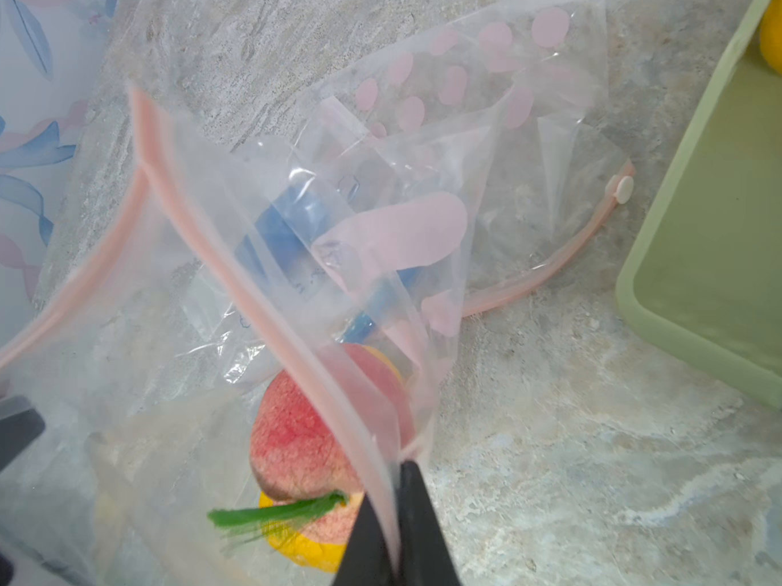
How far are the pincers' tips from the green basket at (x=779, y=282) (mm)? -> 244 millimetres
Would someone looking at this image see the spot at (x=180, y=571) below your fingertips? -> yes
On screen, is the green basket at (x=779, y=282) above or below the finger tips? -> above
